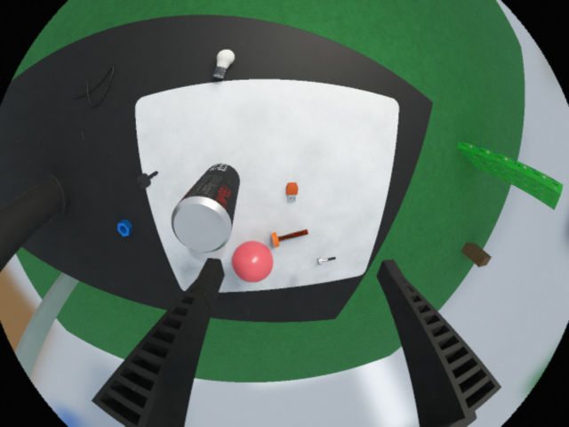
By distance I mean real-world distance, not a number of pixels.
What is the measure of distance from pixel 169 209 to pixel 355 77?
13.80 inches

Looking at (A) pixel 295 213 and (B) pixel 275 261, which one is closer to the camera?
(A) pixel 295 213

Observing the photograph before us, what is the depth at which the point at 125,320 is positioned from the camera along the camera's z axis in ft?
4.90

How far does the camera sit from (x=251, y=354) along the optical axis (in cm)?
207.2

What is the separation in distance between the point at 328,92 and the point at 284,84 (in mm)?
63

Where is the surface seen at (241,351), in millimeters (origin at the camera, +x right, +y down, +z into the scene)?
(-573, 1836, 1999)

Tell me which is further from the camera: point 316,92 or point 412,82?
point 412,82

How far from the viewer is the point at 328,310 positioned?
0.45 metres

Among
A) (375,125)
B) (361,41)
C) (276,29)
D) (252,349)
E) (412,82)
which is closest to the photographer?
(276,29)

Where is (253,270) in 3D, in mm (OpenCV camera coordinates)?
(-43, 81, 257)

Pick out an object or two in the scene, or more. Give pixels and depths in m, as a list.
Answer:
- bulb (223, 62): 0.171 m
- nut (126, 225): 0.248 m
- ball (252, 261): 0.258 m
- key (146, 180): 0.231 m
- USB stick (292, 191): 0.275 m
- can (207, 210): 0.135 m

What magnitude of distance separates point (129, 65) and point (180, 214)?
265 mm

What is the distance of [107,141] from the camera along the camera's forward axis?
0.19 metres

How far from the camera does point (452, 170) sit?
1.26m

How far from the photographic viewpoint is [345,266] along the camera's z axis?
37.9 cm

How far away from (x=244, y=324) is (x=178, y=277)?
5.541 ft

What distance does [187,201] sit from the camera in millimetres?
131

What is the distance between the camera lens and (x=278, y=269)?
1.147 feet
